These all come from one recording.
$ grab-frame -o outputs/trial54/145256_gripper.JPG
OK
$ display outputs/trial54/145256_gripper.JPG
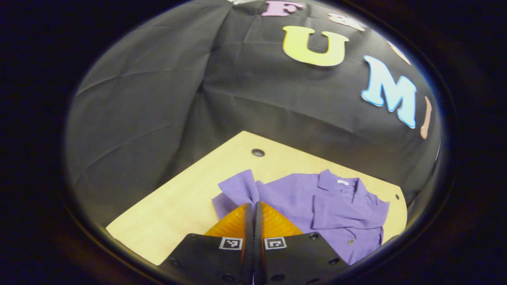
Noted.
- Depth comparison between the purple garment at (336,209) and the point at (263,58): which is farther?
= point at (263,58)
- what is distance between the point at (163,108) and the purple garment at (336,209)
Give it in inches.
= 39.2
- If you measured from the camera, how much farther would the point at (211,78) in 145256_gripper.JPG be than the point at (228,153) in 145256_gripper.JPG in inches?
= 9.0
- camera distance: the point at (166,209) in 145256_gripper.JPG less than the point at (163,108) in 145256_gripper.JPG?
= yes
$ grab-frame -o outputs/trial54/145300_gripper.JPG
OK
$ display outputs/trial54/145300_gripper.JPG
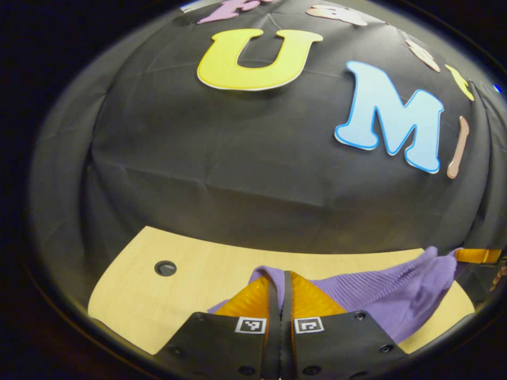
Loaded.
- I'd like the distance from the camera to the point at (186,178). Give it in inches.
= 17.9
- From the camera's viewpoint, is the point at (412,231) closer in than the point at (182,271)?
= no
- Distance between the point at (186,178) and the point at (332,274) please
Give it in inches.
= 20.5
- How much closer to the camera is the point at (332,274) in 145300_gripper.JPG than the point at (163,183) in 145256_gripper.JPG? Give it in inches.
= 15.3
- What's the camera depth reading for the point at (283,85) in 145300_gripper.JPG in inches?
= 13.2
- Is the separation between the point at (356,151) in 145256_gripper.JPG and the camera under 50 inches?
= yes
